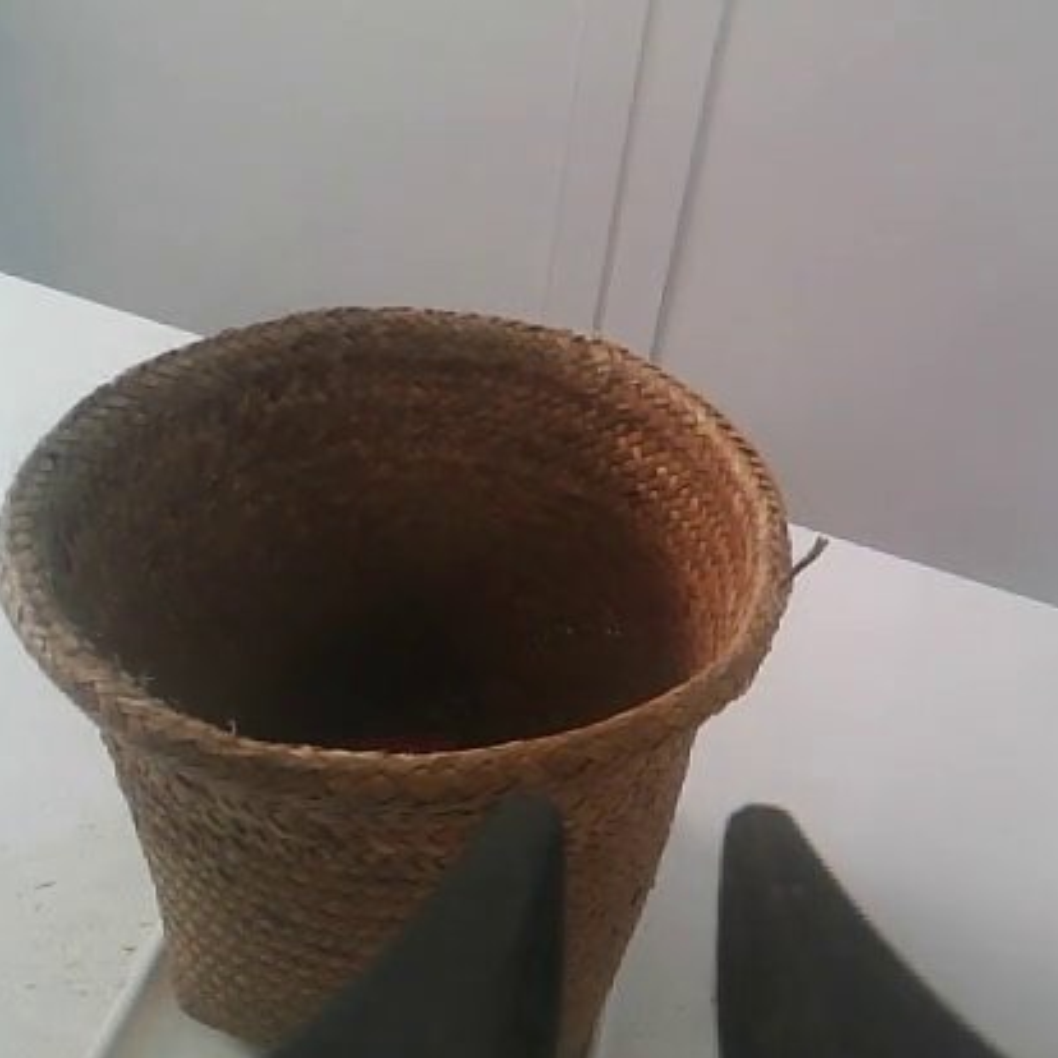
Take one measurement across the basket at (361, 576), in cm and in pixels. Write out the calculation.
True size ≈ 19.6 cm
Edge pixels: (41, 668), (743, 685)
Apparent size = √((743 − 41)² + (685 − 668)²) = 702 px
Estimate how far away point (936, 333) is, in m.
1.128
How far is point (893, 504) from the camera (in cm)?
124.9
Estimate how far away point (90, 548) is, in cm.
43.0
